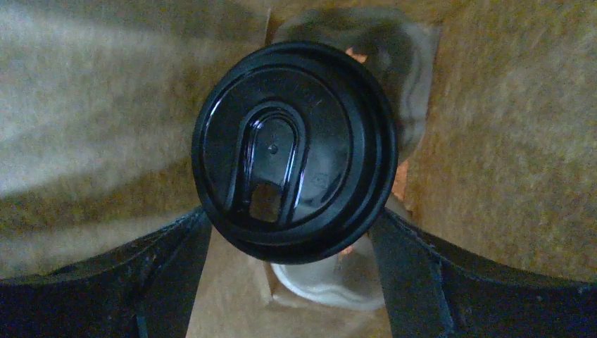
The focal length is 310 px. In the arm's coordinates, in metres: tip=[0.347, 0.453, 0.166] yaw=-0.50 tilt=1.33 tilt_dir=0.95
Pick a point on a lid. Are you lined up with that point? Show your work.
Lid: pixel (295, 154)
Going straight down, the gripper lands at: (290, 213)
Offset right in the image ≈ -0.017 m
Offset up in the image ≈ 0.010 m
Image right, in the arm's axes = (cos(yaw), sin(yaw)) = (cos(-0.50), sin(-0.50)) = (0.878, -0.479)
Image up, in the arm's axes = (-sin(yaw), cos(yaw)) = (0.479, 0.878)
Move = offset right × image right + offset up × image up = -0.017 × (0.878, -0.479) + 0.010 × (0.479, 0.878) = (-0.010, 0.017) m
New position = tip + move = (0.347, 0.453) + (-0.010, 0.017) = (0.337, 0.470) m
Distance to move = √((-0.010)² + 0.017²) = 0.01972 m
Lined up (within 0.02 m)? 0.01972 < 0.02, so yes
